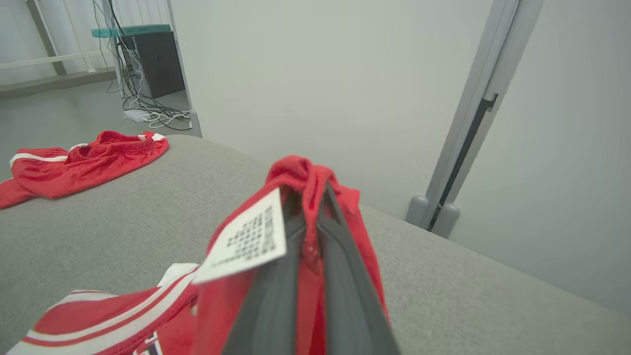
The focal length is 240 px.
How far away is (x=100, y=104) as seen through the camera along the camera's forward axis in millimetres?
1697

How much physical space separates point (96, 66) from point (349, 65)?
2910 millimetres

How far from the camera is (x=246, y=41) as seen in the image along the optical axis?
684mm

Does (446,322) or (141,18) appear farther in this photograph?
(141,18)

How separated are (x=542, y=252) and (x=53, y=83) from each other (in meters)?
3.27

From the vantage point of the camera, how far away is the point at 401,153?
22.04 inches

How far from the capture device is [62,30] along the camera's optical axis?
198.0 centimetres

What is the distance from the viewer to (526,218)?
47.5 cm

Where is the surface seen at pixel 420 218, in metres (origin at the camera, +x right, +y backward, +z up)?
(0.266, -0.596, -0.108)

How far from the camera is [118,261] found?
0.25 metres

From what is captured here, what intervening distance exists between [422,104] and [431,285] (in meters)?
0.37

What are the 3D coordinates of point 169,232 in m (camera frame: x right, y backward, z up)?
(-0.173, -0.288, -0.069)

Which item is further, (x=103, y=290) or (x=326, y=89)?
(x=326, y=89)

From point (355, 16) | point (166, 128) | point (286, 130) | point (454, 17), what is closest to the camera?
point (454, 17)

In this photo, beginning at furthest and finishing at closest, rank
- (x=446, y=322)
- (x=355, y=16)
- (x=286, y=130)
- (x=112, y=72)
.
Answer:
(x=112, y=72) → (x=286, y=130) → (x=355, y=16) → (x=446, y=322)

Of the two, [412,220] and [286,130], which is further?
[286,130]

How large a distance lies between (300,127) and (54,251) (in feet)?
1.84

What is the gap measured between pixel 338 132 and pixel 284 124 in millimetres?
192

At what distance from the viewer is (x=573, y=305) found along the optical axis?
0.25 meters

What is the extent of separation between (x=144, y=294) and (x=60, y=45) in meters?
3.06

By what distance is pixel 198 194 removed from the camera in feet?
1.17

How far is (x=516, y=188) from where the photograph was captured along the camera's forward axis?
46.4 centimetres

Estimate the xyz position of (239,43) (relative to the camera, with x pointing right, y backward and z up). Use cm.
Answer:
(-21.6, -70.3, 38.7)
